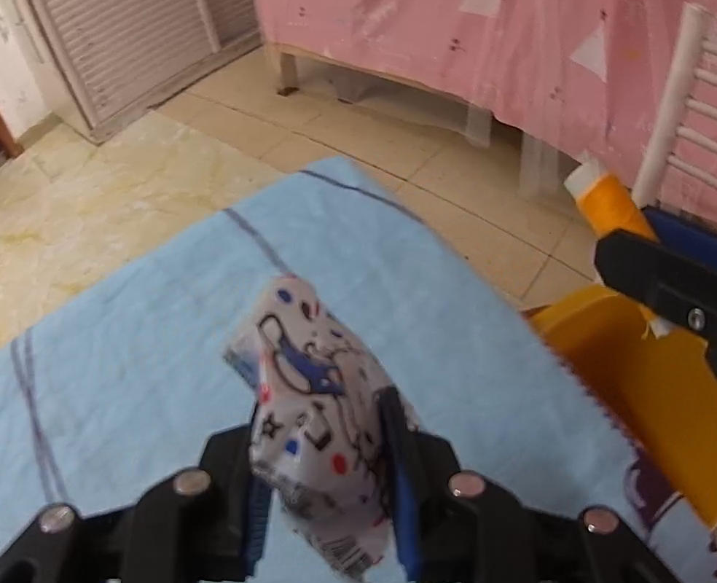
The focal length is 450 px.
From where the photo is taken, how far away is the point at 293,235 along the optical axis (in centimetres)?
25.1

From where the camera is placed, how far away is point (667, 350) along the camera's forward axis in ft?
1.121

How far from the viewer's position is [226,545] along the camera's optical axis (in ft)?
0.212

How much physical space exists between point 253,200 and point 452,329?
0.146m

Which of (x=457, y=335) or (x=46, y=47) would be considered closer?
(x=457, y=335)

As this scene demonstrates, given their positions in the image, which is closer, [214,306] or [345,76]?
[214,306]

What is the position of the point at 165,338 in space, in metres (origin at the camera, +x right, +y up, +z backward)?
(-0.101, -0.025, -0.218)

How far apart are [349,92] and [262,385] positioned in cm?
176.6

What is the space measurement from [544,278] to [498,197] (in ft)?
1.039

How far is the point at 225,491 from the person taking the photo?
7.5cm

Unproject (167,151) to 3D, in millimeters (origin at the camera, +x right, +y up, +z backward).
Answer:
(-751, 563, -1614)

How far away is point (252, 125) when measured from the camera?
164.7 centimetres

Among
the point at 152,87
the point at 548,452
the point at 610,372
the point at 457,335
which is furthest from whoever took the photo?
the point at 152,87

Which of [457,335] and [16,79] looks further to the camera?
[16,79]

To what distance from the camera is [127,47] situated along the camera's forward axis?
1586 mm

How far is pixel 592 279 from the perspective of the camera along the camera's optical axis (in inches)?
44.18

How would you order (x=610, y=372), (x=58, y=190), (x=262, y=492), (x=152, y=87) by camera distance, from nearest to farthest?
1. (x=262, y=492)
2. (x=610, y=372)
3. (x=58, y=190)
4. (x=152, y=87)

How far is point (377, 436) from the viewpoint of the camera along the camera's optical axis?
100mm

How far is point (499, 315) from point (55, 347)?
247 millimetres

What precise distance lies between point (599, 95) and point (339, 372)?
115.8cm

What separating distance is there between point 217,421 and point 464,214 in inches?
46.90

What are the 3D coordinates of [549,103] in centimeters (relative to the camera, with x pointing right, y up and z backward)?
(51.3, 49.7, -104.4)

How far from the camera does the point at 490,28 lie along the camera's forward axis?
40.69 inches
